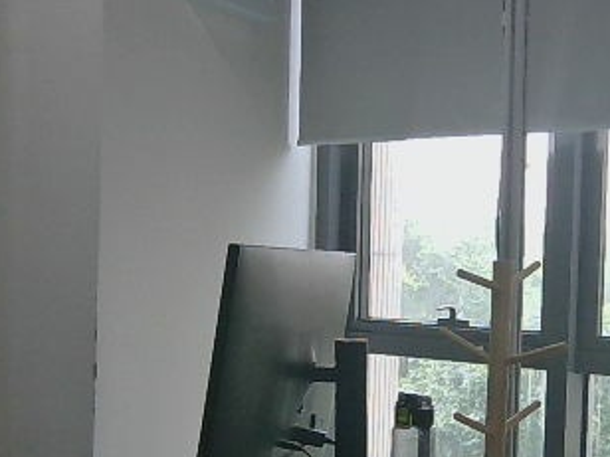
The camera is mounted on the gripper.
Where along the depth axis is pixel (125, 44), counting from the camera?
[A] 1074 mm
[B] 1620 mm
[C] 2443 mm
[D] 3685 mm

[C]

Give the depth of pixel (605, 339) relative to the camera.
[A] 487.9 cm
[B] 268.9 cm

[B]

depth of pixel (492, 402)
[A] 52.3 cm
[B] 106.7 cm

[B]

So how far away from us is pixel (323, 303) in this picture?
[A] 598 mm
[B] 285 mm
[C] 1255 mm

[C]

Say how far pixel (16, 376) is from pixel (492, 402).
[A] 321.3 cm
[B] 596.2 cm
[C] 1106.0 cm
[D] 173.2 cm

[D]

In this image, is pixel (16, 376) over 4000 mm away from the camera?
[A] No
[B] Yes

[A]

